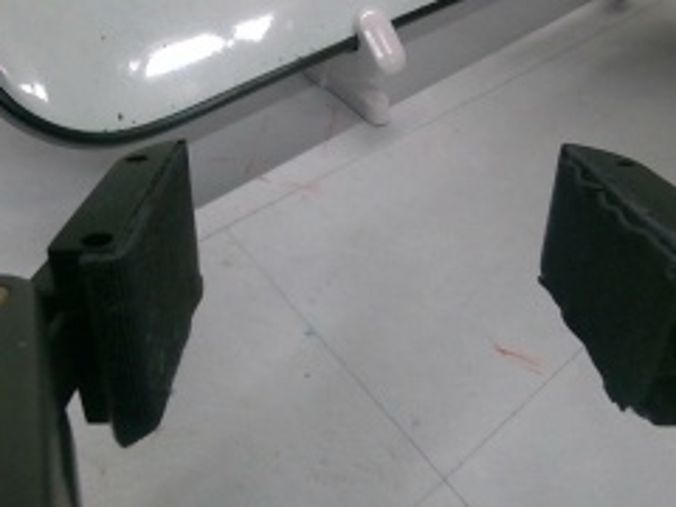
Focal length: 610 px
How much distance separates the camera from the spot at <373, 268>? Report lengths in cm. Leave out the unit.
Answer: 18.2
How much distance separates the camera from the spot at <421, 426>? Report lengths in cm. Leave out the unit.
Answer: 15.4
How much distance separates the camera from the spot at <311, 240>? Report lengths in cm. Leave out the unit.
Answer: 18.5
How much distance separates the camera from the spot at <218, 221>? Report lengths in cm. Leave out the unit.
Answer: 18.4
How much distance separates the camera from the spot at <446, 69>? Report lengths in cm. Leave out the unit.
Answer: 24.6
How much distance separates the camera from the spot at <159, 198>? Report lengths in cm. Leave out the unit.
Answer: 9.2
